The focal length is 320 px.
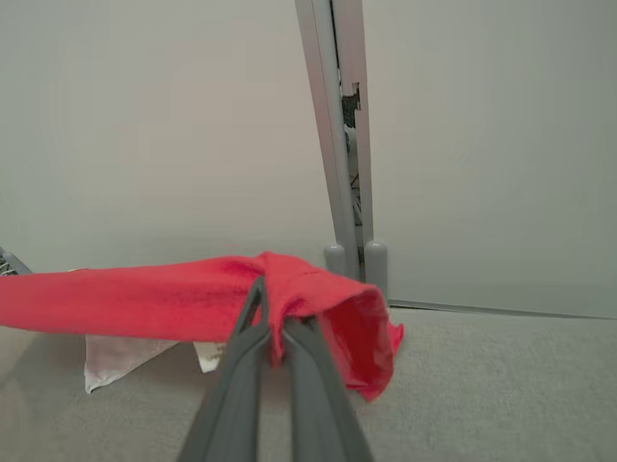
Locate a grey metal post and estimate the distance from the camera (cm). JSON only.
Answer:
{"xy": [341, 161], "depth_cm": 48.6}

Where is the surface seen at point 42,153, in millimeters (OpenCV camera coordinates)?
(-507, -152, 562)

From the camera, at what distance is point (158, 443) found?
226 millimetres

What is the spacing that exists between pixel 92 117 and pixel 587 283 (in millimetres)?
844

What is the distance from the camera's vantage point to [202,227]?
0.610 meters

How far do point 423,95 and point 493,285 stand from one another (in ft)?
1.166

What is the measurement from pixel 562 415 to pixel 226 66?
1.589 ft

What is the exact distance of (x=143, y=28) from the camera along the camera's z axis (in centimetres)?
40.6

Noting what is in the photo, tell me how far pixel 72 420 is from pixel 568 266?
68.1 cm

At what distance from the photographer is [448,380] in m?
0.246

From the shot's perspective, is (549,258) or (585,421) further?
(549,258)

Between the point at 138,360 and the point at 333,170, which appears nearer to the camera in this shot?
the point at 138,360

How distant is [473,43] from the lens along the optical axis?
14.64 inches

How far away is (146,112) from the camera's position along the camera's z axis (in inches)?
18.85

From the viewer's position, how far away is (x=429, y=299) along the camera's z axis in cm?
63.2

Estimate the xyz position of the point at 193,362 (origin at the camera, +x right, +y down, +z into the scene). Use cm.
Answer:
(-11.0, 12.7, 28.6)

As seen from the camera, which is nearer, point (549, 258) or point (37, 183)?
point (549, 258)

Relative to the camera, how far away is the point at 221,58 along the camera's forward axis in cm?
41.6
